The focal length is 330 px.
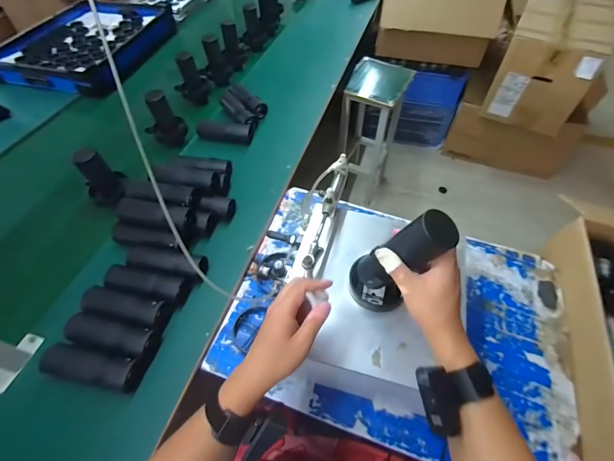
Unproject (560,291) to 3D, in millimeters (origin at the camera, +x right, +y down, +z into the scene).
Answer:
(565, 136, 712)

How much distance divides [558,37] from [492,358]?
1550 mm

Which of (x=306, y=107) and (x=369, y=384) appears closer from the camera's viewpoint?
(x=369, y=384)

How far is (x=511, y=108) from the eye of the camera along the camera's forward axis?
60.93 inches

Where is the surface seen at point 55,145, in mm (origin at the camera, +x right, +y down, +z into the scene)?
(-837, -282, 1106)

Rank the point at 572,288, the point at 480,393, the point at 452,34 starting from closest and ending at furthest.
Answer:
1. the point at 480,393
2. the point at 572,288
3. the point at 452,34

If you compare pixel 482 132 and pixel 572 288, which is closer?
pixel 572 288

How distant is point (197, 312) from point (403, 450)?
1.508 feet

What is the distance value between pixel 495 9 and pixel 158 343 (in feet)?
6.165

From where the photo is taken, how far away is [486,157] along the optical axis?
1.894 meters

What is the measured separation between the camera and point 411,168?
202.1 cm

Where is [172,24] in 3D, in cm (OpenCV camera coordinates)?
(-61.9, -94.6, 149.8)

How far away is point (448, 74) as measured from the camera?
1.735 meters

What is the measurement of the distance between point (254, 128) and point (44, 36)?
1037 mm

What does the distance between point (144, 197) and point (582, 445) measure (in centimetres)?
102.3

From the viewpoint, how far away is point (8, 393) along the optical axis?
1.968 feet

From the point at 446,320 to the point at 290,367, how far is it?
19.9 cm

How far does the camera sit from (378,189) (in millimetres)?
1880

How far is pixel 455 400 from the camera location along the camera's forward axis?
365 mm

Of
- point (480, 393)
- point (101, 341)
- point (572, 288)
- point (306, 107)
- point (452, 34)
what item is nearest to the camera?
point (480, 393)

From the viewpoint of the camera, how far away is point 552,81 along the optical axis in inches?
55.21

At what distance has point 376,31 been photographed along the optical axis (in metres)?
1.673

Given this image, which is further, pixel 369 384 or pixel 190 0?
pixel 190 0
